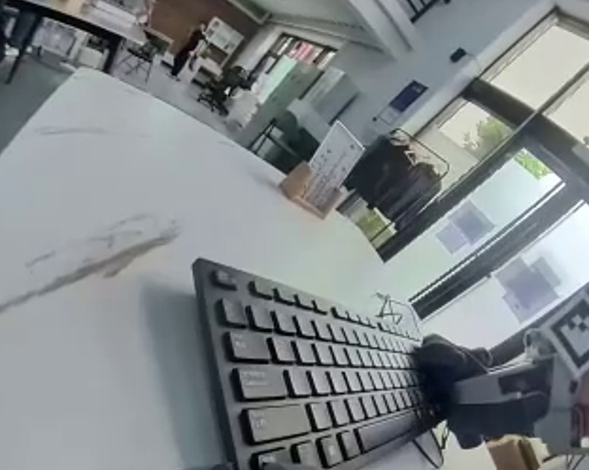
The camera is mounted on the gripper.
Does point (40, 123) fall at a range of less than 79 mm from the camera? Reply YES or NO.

NO

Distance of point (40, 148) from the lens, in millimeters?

approx. 158 mm

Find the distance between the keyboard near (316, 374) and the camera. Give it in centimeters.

approx. 15.1 cm

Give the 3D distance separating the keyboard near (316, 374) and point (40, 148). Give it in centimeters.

approx. 23.8 cm

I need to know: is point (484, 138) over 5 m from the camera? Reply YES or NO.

NO

